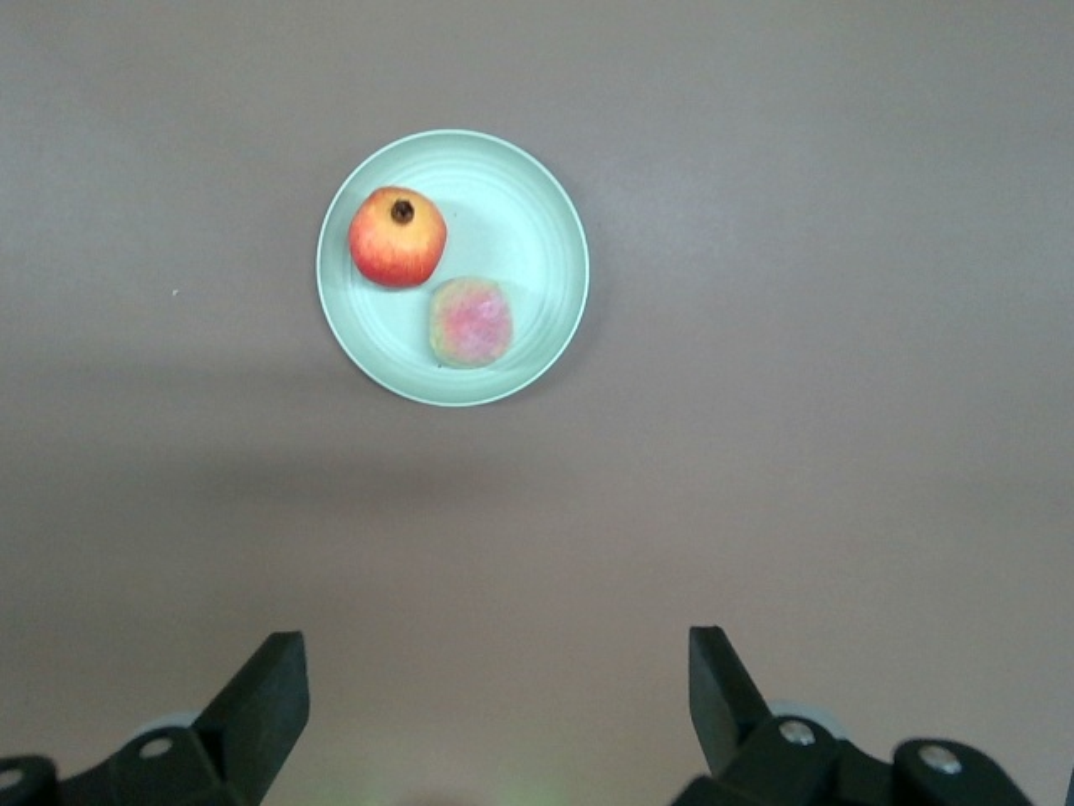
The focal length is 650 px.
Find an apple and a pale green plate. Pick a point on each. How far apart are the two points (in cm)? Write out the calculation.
Apple: at (396, 235), depth ≈ 47.0 cm
Pale green plate: at (516, 234), depth ≈ 55.0 cm
Gap in the image plane ≈ 8.6 cm
Depth gap = 55.0 − 47.0 = 8.0 cm
Total distance = √(gap in the image plane² + depth gap²) = √(8.6² + 8.0²) = 11.7 cm
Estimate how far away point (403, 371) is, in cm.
55.7
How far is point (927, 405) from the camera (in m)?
0.595
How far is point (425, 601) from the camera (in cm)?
60.6
